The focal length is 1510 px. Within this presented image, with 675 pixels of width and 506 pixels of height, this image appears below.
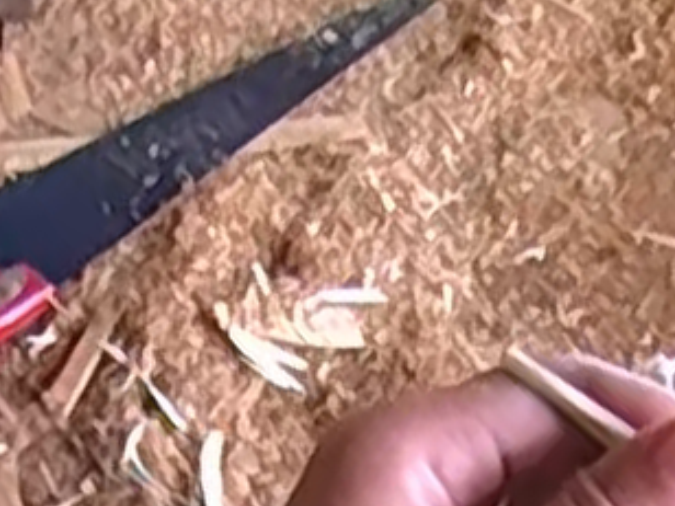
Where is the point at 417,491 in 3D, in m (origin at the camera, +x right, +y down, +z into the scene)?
(0.015, 0.044, 0.279)

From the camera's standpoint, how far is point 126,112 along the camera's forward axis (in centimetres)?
89.8

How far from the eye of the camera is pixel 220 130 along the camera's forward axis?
0.885 meters

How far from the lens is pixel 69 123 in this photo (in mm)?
889

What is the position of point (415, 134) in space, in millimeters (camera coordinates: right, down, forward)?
(45, -69, 897)

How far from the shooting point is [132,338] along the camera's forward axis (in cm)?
78.5

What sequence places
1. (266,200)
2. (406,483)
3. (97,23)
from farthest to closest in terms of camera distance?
1. (97,23)
2. (266,200)
3. (406,483)

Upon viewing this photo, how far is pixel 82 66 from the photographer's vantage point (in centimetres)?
91.5

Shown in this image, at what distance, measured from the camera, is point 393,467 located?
0.917 feet

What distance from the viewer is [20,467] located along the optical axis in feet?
2.480

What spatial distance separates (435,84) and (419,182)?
0.077 meters

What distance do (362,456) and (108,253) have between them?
0.559 meters

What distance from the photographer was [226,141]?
34.66 inches

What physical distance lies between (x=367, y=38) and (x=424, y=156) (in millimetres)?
97

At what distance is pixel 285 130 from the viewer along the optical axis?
2.904 ft

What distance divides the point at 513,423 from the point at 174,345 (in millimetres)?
505

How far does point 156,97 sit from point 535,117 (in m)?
0.226

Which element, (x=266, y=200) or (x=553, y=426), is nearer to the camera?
(x=553, y=426)

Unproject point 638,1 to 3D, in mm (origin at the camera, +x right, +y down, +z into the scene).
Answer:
(187, -157, 973)

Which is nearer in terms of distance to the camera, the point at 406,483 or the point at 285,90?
the point at 406,483

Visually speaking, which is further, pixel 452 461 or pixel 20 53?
pixel 20 53

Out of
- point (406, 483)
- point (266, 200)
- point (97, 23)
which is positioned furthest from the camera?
point (97, 23)

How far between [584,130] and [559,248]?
0.087m
